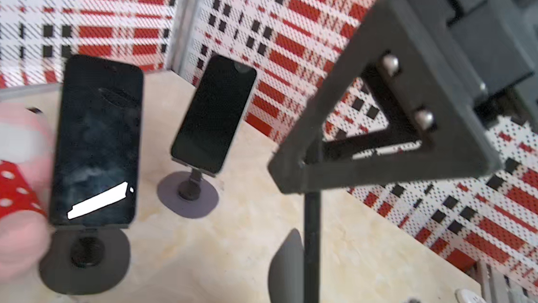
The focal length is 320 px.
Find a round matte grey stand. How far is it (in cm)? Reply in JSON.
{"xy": [188, 195], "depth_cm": 43.6}
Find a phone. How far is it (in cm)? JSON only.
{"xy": [224, 91], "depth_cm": 42.1}
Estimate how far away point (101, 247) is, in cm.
33.5
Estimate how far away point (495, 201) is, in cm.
54.0
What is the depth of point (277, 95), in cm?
69.6
